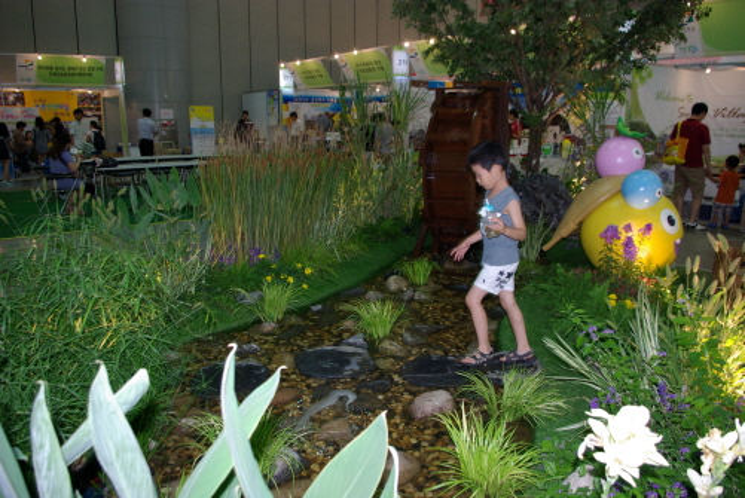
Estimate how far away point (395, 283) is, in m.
6.014
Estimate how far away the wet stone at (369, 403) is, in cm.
347.9
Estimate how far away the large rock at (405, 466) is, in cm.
281.2
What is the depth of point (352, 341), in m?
4.445
